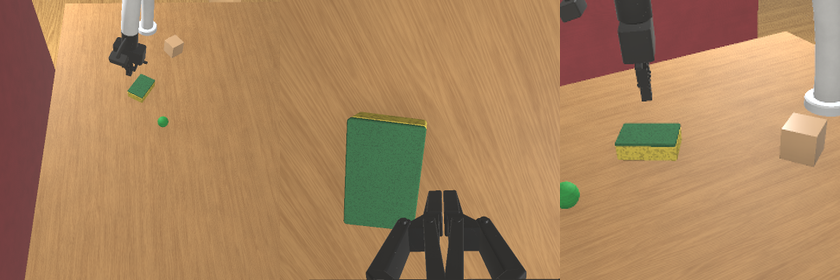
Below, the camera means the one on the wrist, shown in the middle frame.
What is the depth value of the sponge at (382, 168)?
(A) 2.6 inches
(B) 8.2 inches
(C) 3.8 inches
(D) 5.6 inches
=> (B)
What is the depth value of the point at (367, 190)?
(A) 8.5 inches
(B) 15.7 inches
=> (A)
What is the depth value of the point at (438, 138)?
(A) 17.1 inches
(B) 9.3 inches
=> (B)
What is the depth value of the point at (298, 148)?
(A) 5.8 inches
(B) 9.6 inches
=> (B)
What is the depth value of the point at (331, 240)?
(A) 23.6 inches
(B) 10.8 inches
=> (B)
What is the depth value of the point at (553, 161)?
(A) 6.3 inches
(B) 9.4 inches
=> (B)
